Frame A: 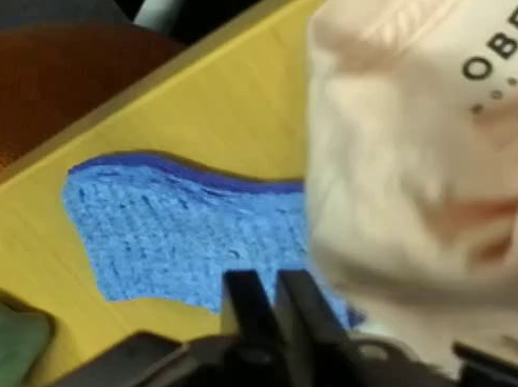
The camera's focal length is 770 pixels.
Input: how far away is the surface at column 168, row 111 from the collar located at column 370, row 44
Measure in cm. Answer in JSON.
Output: {"estimate_cm": 10.3}
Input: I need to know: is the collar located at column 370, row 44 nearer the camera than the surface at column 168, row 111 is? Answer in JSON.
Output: {"estimate": true}
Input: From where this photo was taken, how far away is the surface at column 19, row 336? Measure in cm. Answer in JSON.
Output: {"estimate_cm": 37.7}
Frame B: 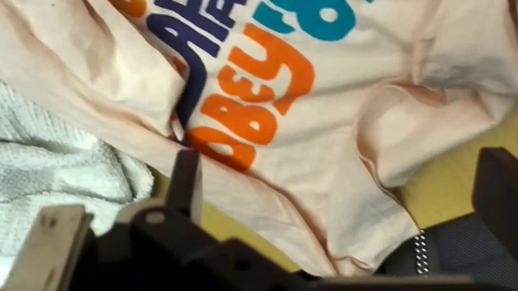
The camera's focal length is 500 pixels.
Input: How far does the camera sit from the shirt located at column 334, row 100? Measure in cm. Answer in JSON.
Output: {"estimate_cm": 33.0}
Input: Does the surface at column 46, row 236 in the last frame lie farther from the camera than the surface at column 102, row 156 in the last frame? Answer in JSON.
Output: {"estimate": false}
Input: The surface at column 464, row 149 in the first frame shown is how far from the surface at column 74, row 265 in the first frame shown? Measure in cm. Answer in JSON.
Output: {"estimate_cm": 21.3}
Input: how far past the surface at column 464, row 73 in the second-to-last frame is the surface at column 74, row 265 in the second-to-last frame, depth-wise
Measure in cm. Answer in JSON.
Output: {"estimate_cm": 15.4}
